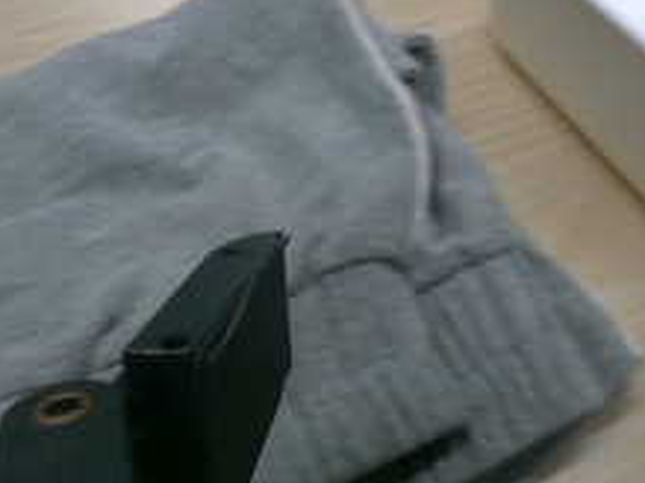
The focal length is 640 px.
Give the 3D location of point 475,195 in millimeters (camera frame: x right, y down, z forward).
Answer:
(42, -12, 169)

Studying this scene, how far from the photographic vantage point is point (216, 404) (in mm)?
73

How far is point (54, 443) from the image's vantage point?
0.066m

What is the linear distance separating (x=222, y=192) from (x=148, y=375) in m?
0.119

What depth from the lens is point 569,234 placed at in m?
0.185

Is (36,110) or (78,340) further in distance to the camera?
(36,110)

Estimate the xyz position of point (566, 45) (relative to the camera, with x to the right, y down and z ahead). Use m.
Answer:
(0.075, -0.061, 0.187)

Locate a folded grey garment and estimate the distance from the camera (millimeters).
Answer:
(142, 184), 196 millimeters

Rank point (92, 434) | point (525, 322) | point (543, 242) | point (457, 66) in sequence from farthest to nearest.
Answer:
point (457, 66) > point (543, 242) > point (525, 322) > point (92, 434)

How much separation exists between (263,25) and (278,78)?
0.020 m

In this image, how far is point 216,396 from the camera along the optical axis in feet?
0.239

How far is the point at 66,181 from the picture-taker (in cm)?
20.0

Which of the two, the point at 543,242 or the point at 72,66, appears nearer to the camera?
the point at 543,242

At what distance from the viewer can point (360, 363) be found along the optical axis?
0.148 m

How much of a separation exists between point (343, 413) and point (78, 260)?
0.086 m

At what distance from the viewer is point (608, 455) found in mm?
149

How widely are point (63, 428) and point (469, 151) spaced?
0.451ft

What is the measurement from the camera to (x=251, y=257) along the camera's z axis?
0.300 ft
